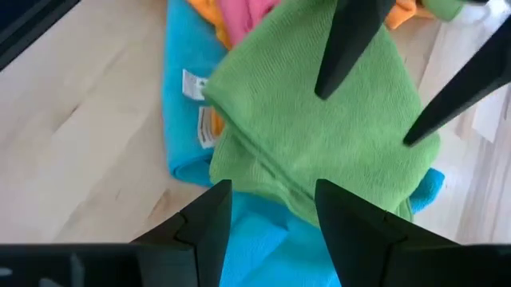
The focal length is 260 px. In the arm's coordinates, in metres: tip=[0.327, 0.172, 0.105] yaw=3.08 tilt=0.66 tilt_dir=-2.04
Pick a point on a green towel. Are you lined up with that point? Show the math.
Green towel: at (309, 147)
Going straight down, the gripper lands at: (223, 199)
Error right in the image ≈ 0.045 m
Error up in the image ≈ 0.033 m
Image right, in the arm's axes = (cos(yaw), sin(yaw)) = (cos(3.08), sin(3.08)) = (-0.998, 0.062)
Image up, in the arm's axes = (-sin(yaw), cos(yaw)) = (-0.062, -0.998)
Move = error right × image right + error up × image up = 0.045 × (-0.998, 0.062) + 0.033 × (-0.062, -0.998) = (-0.047, -0.030) m
Target = tip + move = (0.327, 0.172) + (-0.047, -0.030) = (0.280, 0.142) m
Length of the move = √((-0.047)² + (-0.030)²) = 0.056 m
Lined up (within 0.02 m)? 0.056 ≥ 0.02, so no
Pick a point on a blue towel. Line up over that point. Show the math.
Blue towel: at (423, 196)
Going straight down, the gripper lands at: (223, 199)
Error right in the image ≈ 0.184 m
Error up in the image ≈ 0.003 m
Image right, in the arm's axes = (cos(yaw), sin(yaw)) = (cos(3.08), sin(3.08)) = (-0.998, 0.062)
Image up, in the arm's axes = (-sin(yaw), cos(yaw)) = (-0.062, -0.998)
Move = error right × image right + error up × image up = 0.184 × (-0.998, 0.062) + 0.003 × (-0.062, -0.998) = (-0.184, 0.008) m
Target = tip + move = (0.327, 0.172) + (-0.184, 0.008) = (0.143, 0.180) m
Length of the move = √((-0.184)² + 0.008²) = 0.184 m
Lined up already (within 0.02 m)? 0.184 ≥ 0.02, so no
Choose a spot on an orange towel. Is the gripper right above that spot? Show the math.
Orange towel: at (213, 14)
Going straight down, the gripper lands at: (223, 199)
Error right in the image ≈ -0.020 m
Error up in the image ≈ 0.157 m
Image right, in the arm's axes = (cos(yaw), sin(yaw)) = (cos(3.08), sin(3.08)) = (-0.998, 0.062)
Image up, in the arm's axes = (-sin(yaw), cos(yaw)) = (-0.062, -0.998)
Move = error right × image right + error up × image up = -0.020 × (-0.998, 0.062) + 0.157 × (-0.062, -0.998) = (0.010, -0.158) m
Target = tip + move = (0.327, 0.172) + (0.010, -0.158) = (0.337, 0.014) m
Length of the move = √(0.010² + (-0.158)²) = 0.158 m
Lined up (within 0.02 m)? 0.158 ≥ 0.02, so no
